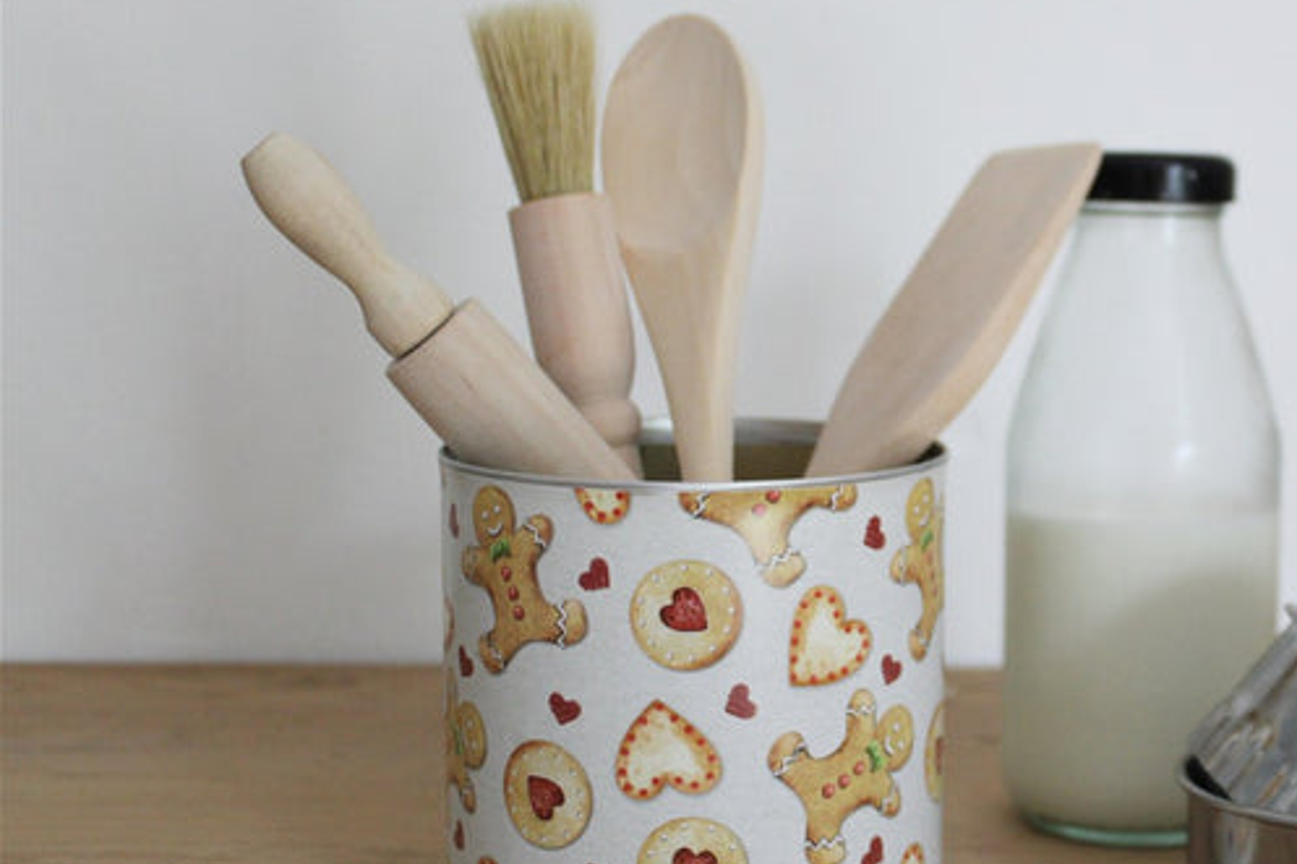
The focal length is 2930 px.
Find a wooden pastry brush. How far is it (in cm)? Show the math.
Position in the image: (559, 207)
Opposite edges: (523, 3), (638, 473)
Size in the image = sqrt((638 - 523)^2 + (473 - 3)^2) = 484 px
Real size: about 10.6 cm
Depth = focal length * real size / size in the image = 2930 * 10.6 / 484 = 64.2 cm
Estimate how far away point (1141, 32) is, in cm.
89.5
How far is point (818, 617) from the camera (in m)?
0.616
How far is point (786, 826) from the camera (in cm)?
61.5
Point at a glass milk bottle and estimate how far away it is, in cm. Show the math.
Position in the image: (1133, 510)
Opposite edges: (1102, 839), (1170, 155)
Size in the image = sqrt((1170 - 1102)^2 + (839 - 155)^2) = 687 px
Real size: about 17.4 cm
Depth = focal length * real size / size in the image = 2930 * 17.4 / 687 = 74.2 cm
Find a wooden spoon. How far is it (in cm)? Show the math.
Position in the image: (685, 215)
Opposite edges: (674, 16), (705, 476)
Size in the image = sqrt((705 - 674)^2 + (476 - 16)^2) = 461 px
Real size: about 10.0 cm
Depth = focal length * real size / size in the image = 2930 * 10.0 / 461 = 63.6 cm
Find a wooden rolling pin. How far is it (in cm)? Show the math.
Position in the image: (429, 330)
Opposite edges: (251, 152), (591, 478)
Size in the image = sqrt((591 - 251)^2 + (478 - 152)^2) = 471 px
Real size: about 9.7 cm
Depth = focal length * real size / size in the image = 2930 * 9.7 / 471 = 60.3 cm
